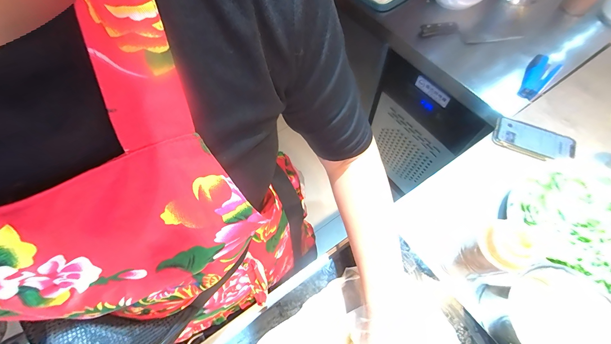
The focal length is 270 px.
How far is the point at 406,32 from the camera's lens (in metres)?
0.744

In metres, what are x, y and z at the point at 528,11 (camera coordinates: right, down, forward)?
(0.688, -0.493, 0.822)

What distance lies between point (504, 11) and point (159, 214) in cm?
110.4

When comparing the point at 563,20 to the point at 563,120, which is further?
the point at 563,20

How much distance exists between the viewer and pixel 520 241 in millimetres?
322

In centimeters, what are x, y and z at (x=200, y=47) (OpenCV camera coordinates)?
(-6.3, -7.5, 16.1)

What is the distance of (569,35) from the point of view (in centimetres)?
71.5

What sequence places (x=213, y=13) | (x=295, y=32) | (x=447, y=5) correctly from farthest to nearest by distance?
(x=447, y=5) > (x=295, y=32) > (x=213, y=13)

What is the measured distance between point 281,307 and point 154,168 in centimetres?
34.0

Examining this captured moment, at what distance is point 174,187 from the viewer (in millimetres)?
182

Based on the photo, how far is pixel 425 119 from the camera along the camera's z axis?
835 millimetres

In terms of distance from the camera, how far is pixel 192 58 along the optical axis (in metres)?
0.161

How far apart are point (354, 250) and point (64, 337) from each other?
13.08 inches

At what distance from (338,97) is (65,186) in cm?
21.7

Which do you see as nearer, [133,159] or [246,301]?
[133,159]

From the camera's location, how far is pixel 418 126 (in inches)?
34.58

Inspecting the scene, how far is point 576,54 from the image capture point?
2.283ft

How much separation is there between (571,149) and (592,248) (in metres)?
0.255

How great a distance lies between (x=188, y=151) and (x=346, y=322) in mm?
367

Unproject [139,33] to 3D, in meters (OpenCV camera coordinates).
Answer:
(-0.087, -0.072, 0.139)

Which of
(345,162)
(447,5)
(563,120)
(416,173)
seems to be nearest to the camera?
(345,162)

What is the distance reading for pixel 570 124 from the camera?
1.955 feet
